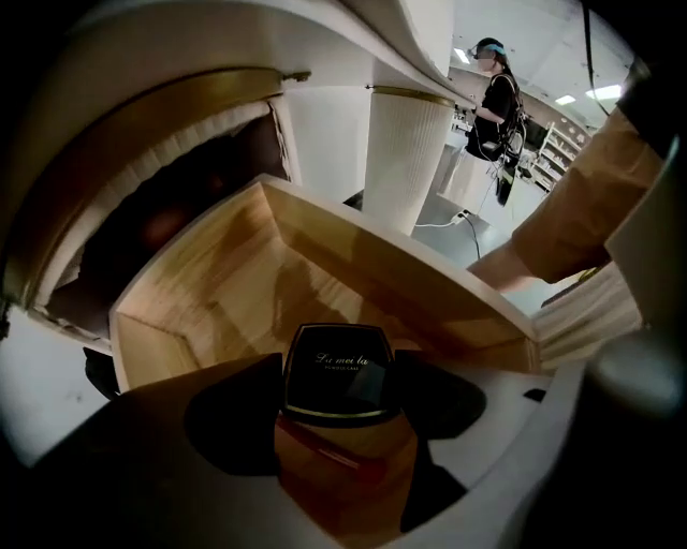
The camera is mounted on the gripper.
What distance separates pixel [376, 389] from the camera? 88 mm
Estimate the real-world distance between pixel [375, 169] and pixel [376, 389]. 619 mm
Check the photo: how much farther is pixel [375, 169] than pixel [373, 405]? 422 mm
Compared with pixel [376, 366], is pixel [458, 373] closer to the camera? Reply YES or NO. YES
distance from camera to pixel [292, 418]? 78 mm
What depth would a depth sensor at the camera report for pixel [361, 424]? 76 mm
